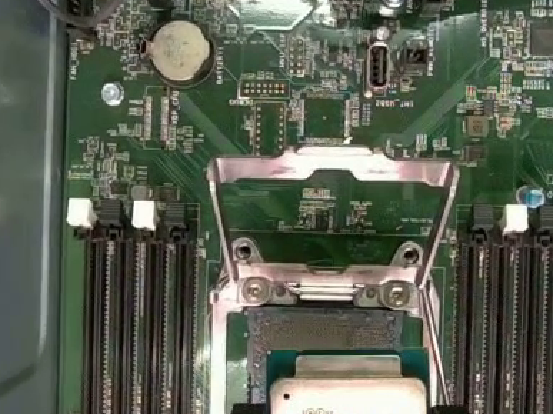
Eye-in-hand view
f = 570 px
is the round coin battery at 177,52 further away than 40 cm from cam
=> No
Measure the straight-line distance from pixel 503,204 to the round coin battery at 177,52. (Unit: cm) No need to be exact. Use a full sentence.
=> The actual distance between pixel 503,204 and the round coin battery at 177,52 is close to 12 cm.
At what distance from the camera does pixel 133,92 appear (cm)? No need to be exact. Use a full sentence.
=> The z-distance from the camera to pixel 133,92 is 19 cm.
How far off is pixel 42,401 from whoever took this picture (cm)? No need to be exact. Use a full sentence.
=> From where the picture was taken, pixel 42,401 is about 19 cm away.
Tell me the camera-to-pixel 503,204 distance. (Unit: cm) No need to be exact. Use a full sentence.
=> Pixel 503,204 lies at roughly 19 cm from the camera.
